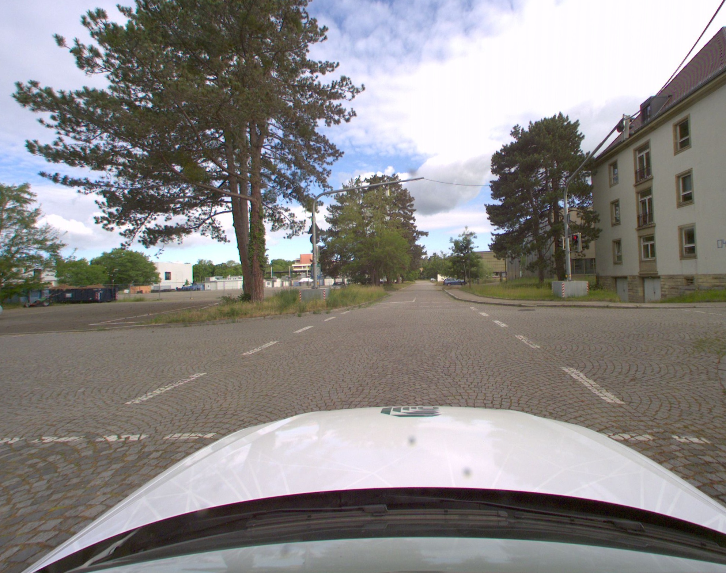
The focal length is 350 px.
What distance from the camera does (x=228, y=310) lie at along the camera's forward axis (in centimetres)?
1658

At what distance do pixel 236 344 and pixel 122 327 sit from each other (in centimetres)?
828

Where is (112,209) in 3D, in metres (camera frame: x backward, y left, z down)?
(-19.33, 12.39, -3.85)

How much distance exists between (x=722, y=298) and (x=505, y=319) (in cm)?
1233

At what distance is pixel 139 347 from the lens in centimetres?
1000

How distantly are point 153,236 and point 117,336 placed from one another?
11640 mm

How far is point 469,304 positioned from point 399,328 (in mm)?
11021

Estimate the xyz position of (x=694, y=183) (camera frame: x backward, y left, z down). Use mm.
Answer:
(-19592, -20761, -6327)

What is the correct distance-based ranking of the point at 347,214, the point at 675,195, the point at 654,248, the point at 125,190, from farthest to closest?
the point at 347,214 → the point at 654,248 → the point at 675,195 → the point at 125,190

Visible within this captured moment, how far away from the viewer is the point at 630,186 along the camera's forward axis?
86.6 feet

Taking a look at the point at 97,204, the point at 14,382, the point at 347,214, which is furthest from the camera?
the point at 347,214

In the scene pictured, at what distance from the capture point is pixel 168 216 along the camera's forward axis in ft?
83.1

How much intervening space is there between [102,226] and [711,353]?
24.9 m

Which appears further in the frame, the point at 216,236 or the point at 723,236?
the point at 216,236

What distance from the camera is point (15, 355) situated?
9.98 meters

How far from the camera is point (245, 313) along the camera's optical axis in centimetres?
1643

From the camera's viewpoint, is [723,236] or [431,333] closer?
[431,333]

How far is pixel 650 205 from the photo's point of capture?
2433cm

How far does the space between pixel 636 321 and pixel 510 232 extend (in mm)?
27509

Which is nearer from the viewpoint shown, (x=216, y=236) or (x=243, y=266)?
(x=243, y=266)

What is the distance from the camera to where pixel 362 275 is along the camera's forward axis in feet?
180

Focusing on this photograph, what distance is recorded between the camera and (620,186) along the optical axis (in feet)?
91.3

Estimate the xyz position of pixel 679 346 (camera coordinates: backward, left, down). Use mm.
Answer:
(-6410, -6322, 1197)
